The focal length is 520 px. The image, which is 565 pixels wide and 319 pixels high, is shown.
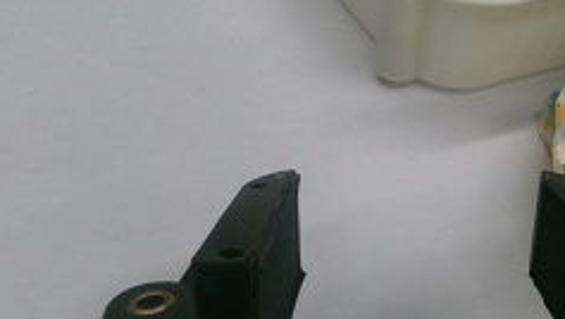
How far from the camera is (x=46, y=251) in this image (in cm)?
14.2

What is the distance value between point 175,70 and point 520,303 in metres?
0.14

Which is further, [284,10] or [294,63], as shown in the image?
[284,10]

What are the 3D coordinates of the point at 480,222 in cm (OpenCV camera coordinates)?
(5.6, 1.8, 14.0)

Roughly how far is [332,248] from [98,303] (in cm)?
5.8

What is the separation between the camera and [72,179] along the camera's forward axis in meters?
0.16

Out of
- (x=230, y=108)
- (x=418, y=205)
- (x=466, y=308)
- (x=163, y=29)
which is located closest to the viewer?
(x=466, y=308)

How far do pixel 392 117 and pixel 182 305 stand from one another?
122 mm

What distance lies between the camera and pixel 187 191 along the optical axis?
154mm

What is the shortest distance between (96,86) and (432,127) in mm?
114

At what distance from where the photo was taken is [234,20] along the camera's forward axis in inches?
8.45

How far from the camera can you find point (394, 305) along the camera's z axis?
0.12m

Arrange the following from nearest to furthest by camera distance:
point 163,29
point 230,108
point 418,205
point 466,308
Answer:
point 466,308, point 418,205, point 230,108, point 163,29

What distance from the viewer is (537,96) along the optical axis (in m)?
0.18

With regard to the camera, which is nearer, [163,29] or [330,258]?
[330,258]

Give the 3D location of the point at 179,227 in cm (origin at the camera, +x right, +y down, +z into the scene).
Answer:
(-2.7, 1.8, 14.5)

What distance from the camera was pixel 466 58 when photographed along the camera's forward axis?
0.545 ft

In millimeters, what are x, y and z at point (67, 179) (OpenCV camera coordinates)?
(-60, 6, 159)

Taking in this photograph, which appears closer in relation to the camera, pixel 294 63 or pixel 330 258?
pixel 330 258

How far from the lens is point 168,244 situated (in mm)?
142

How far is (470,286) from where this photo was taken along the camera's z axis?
12.7 centimetres

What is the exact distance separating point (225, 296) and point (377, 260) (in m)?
0.07

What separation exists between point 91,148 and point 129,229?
3.5cm
